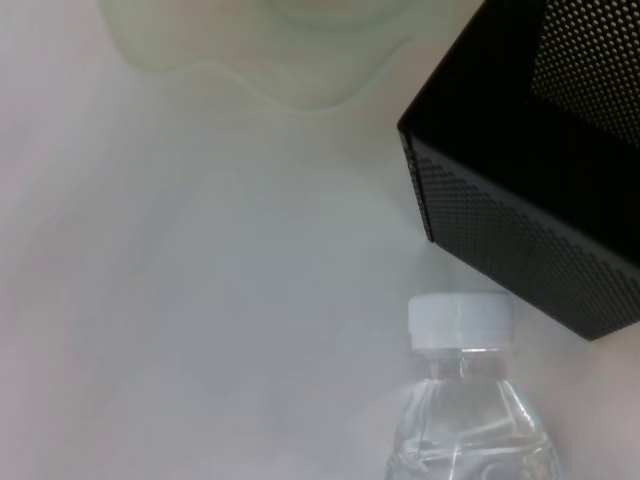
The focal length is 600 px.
pixel column 419, row 86 range from camera (cm) ... 26
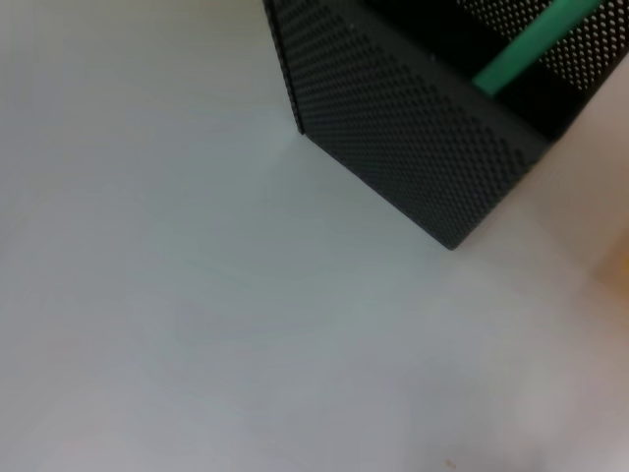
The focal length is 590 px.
pixel column 303, row 371 range from camera (cm) ... 20
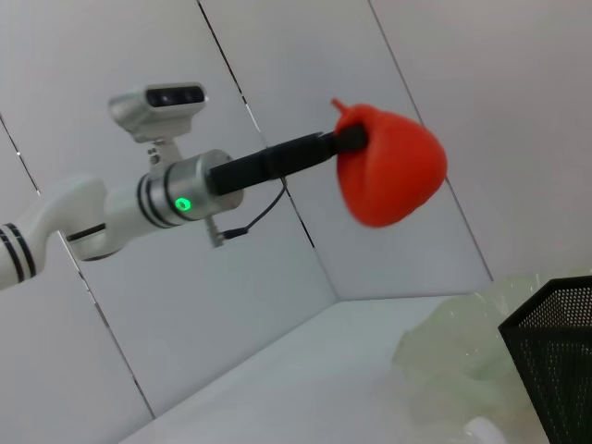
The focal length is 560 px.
pixel column 38, row 169 range from camera (cm) ... 91
